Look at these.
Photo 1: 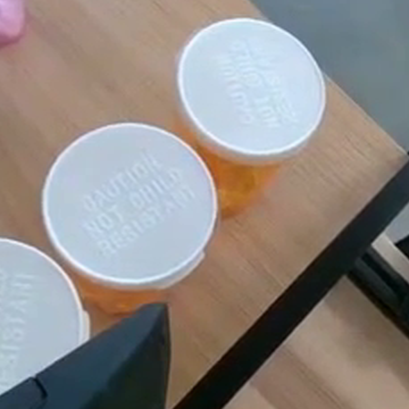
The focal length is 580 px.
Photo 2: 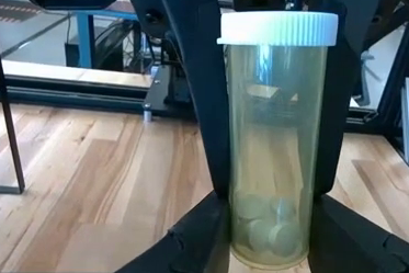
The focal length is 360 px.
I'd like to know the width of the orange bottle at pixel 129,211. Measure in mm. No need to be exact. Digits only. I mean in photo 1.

45

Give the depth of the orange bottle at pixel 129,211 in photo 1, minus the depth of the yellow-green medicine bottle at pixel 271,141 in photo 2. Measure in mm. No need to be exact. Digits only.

66

